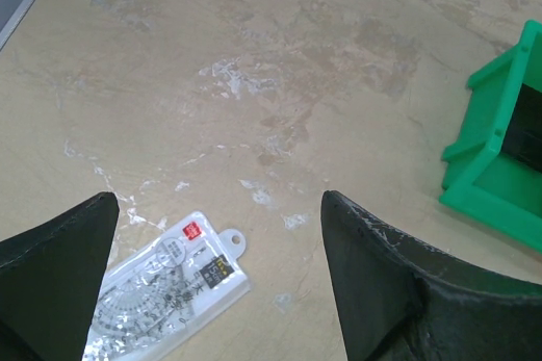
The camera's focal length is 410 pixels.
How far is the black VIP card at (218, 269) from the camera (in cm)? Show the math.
Real size ≈ 2.3 cm
Edges: (205, 279), (227, 263)
Apparent size = sqrt((227 - 205)^2 + (279 - 263)^2) = 27 px
Depth = focal length * real size / apparent size = 410 * 2.3 / 27 = 34.9 cm
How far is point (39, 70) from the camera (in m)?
0.389
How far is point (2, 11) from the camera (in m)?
0.418
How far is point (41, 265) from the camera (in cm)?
8.9
